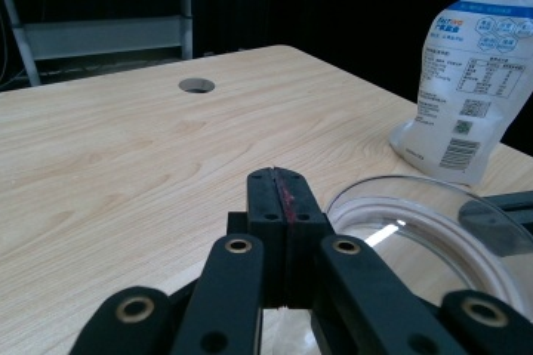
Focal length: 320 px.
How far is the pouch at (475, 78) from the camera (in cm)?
26.1
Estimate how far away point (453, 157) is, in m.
0.305
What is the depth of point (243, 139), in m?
0.346
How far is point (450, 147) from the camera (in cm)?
30.1
